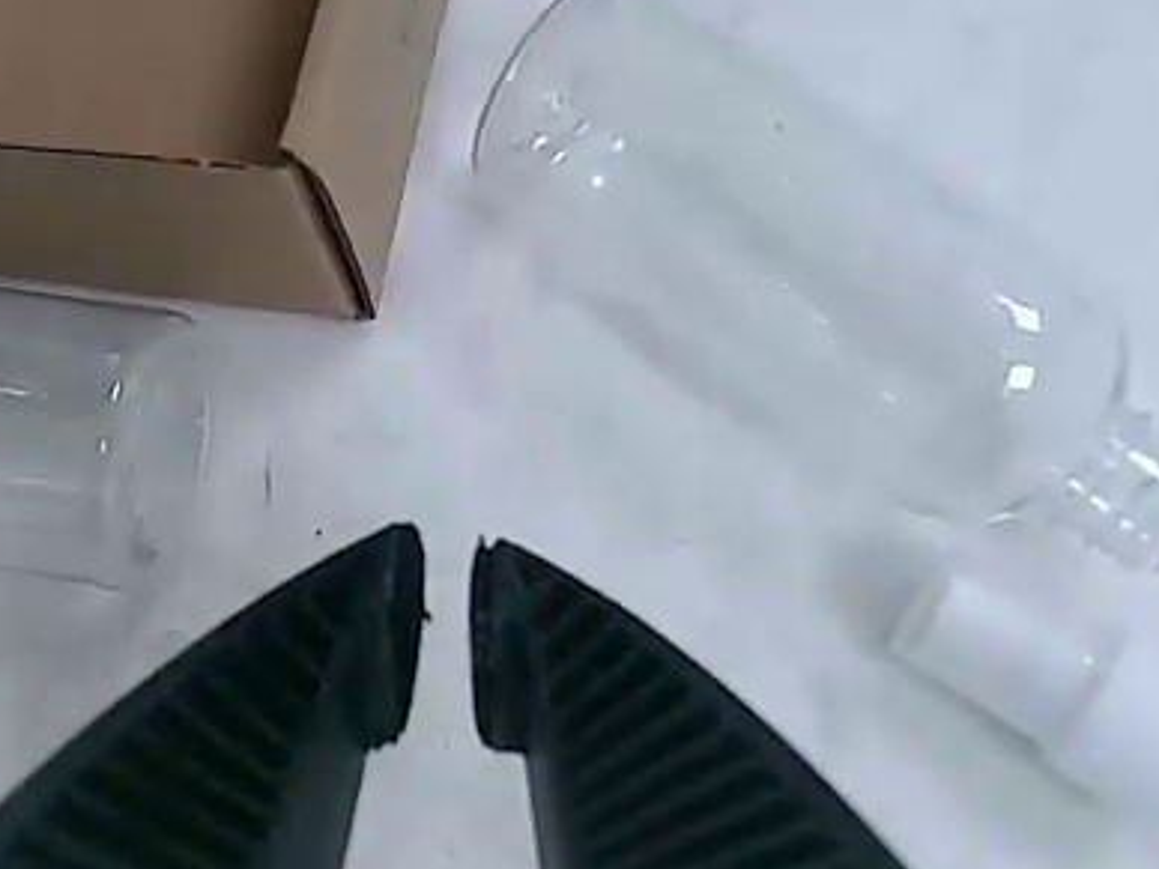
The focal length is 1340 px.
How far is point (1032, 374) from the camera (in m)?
0.210
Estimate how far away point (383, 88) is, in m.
0.209
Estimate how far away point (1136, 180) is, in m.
0.220
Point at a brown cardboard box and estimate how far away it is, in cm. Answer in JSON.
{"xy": [150, 85], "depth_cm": 24.4}
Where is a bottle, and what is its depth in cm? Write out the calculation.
Location: (754, 243)
Edge pixels: (753, 423), (924, 179)
Apparent span = √((924 − 753)² + (423 − 179)²) = 298 px
Physical span ≈ 5.1 cm
Depth = focal length × physical span / apparent span = 1340 × 5.1 / 298 = 22.9 cm
